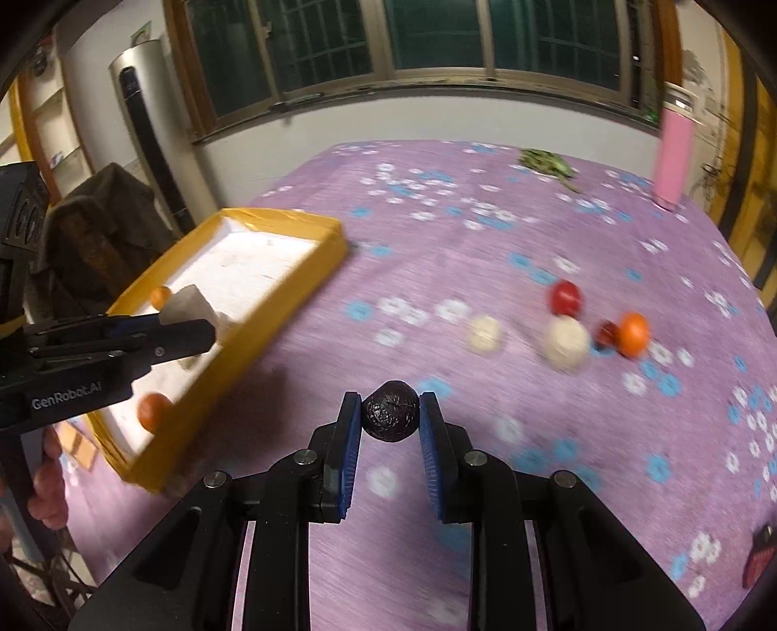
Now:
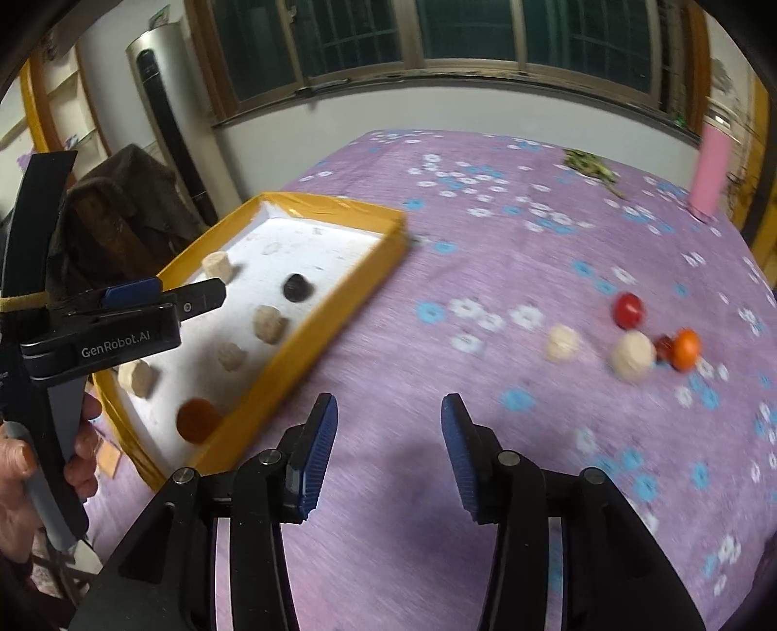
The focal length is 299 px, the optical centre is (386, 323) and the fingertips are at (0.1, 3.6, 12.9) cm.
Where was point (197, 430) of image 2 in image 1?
[154, 420]
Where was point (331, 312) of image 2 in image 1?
[269, 315]
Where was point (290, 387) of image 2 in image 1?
[232, 382]
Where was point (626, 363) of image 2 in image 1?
[555, 350]
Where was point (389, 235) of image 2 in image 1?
[326, 242]
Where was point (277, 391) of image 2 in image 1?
[221, 386]
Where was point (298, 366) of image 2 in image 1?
[240, 363]
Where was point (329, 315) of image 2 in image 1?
[267, 317]
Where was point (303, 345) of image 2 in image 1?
[245, 345]
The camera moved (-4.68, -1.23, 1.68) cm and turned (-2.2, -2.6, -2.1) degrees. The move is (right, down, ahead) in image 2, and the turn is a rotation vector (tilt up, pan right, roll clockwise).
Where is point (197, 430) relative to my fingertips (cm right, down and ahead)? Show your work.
In image 1: (154, 420)
Lens distortion: too large to triangulate
Depth ≈ 17.2 cm
Right of the camera ≈ -13.5 cm
Down from the camera ≈ 7.6 cm
Offset = (right, down, depth) - fingertips = (-13.5, 7.6, 17.2) - (0.1, 3.6, 12.9) = (-13.6, 4.0, 4.3) cm
Between the fingers? no
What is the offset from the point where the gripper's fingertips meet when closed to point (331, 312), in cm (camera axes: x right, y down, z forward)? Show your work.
In image 1: (269, 315)
Lens distortion: too large to triangulate
Depth ≈ 21.7 cm
Right of the camera = (x - centre x) * depth / focal length = (331 - 386) * 21.7 / 299 = -4.0 cm
Down from the camera = (y - centre y) * depth / focal length = (312 - 323) * 21.7 / 299 = -0.8 cm
Offset = (right, down, depth) - fingertips = (-4.0, -0.8, 21.7) - (0.1, 3.6, 12.9) = (-4.1, -4.4, 8.8) cm
Between the fingers? no
